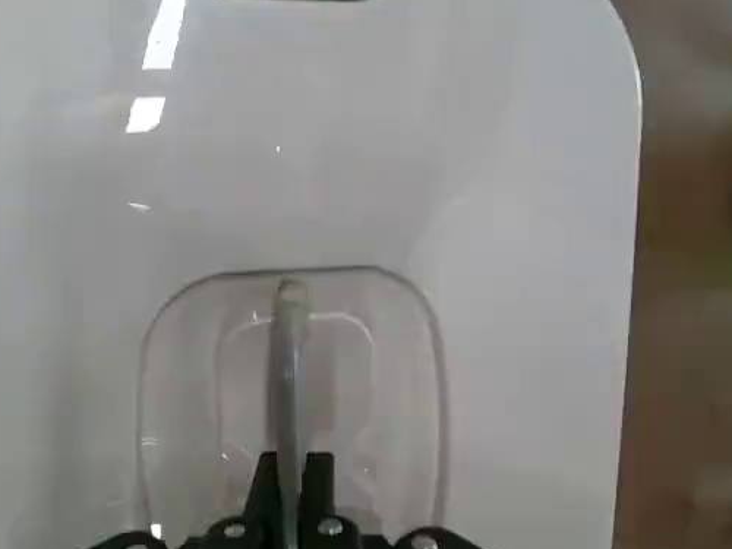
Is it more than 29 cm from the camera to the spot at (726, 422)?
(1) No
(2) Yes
(2)
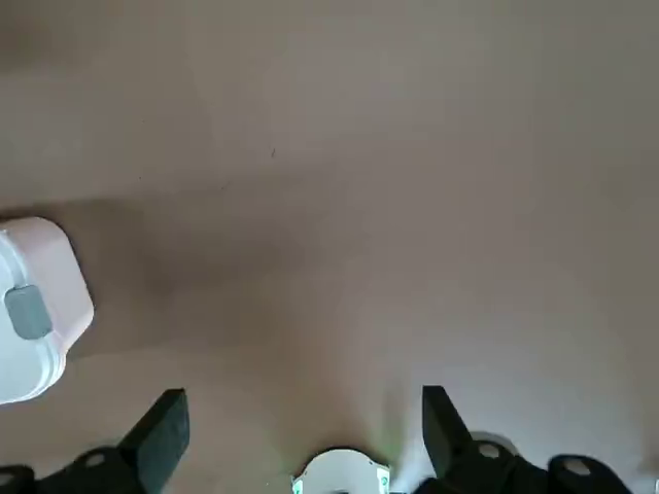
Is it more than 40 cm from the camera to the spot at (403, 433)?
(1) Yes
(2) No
(1)
